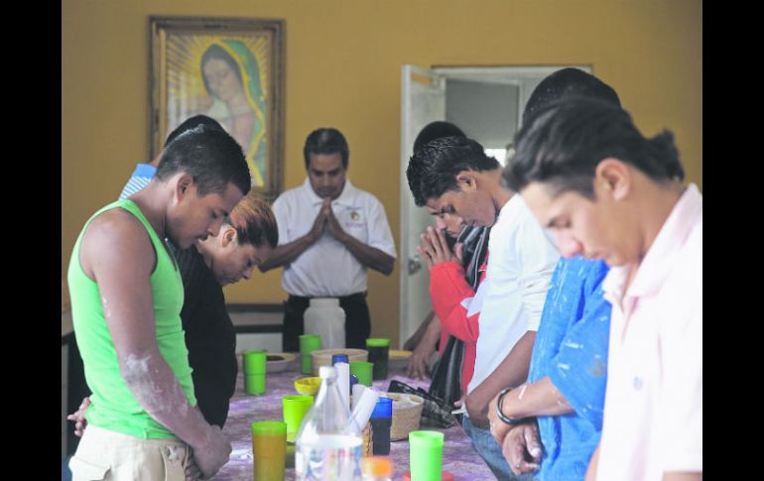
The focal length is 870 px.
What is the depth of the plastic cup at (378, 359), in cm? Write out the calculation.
Opposite edges: (377, 337), (377, 380)
True size ~ 13.7 cm
Size in pixels = 380 - 337 = 43 px
Depth = focal length * true size / size in pixels = 870 * 13.7 / 43 = 277.2 cm
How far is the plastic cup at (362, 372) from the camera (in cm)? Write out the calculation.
Opposite edges: (365, 361), (366, 386)
True size ~ 7.2 cm
Size in pixels = sqrt((366 - 365)**2 + (386 - 361)**2) = 25 px
Depth = focal length * true size / size in pixels = 870 * 7.2 / 25 = 250.6 cm
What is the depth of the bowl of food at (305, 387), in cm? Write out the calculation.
Opposite edges: (293, 384), (320, 384)
True size ~ 6.9 cm
Size in pixels = 320 - 293 = 27 px
Depth = focal length * true size / size in pixels = 870 * 6.9 / 27 = 222.3 cm
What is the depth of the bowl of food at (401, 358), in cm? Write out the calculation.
Opposite edges: (389, 354), (412, 354)
True size ~ 7.9 cm
Size in pixels = 412 - 389 = 23 px
Depth = focal length * true size / size in pixels = 870 * 7.9 / 23 = 298.8 cm
